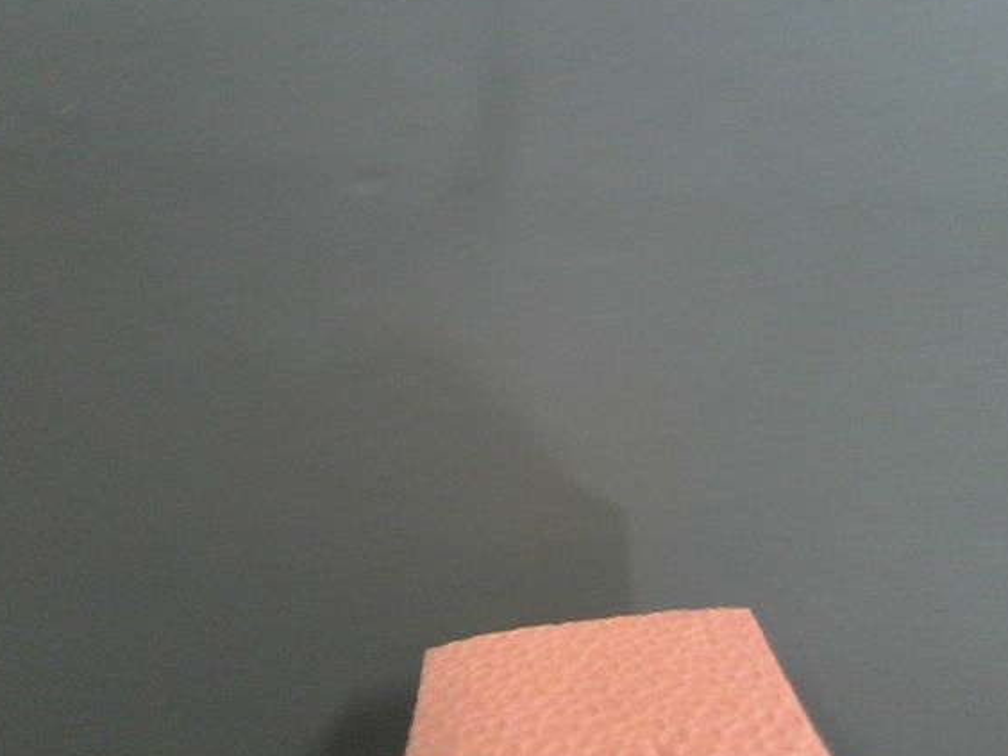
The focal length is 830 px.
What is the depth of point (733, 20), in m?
0.193
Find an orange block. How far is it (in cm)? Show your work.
Position in the image: (678, 692)
Edge pixels: (420, 691), (792, 691)
Size in the image = 792 − 420 = 372 px
Physical size ≈ 6.0 cm
Distance from the camera = focal length × physical size / size in the image = 830 × 6.0 / 372 = 13.4 cm
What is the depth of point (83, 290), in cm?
18.3
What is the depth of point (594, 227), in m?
0.194
